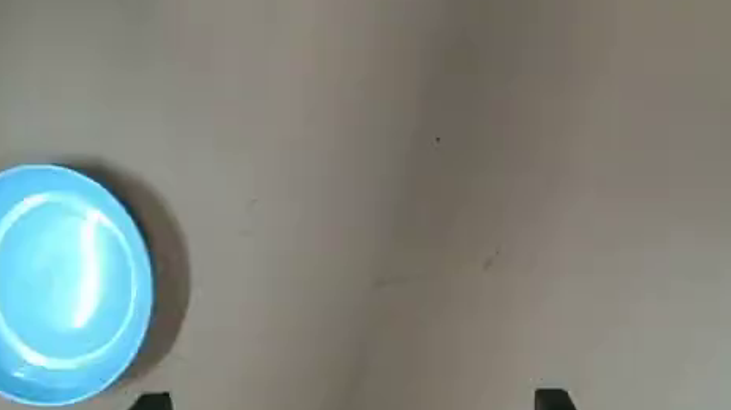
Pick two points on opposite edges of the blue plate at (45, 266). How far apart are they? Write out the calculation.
Actual size ≈ 19.9 cm
Edges: (44, 165), (44, 404)
Size in pixels = 404 - 165 = 239 px
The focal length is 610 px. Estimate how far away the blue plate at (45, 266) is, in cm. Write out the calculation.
Depth = focal length × actual size / size in pixels = 610 × 19.9 / 239 = 50.8 cm
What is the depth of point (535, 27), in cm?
45.2
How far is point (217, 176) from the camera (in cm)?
49.7
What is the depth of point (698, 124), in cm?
43.5
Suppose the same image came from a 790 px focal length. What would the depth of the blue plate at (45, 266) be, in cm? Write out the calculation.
Depth = focal length × actual size / size in pixels = 790 × 19.9 / 239 = 65.8 cm
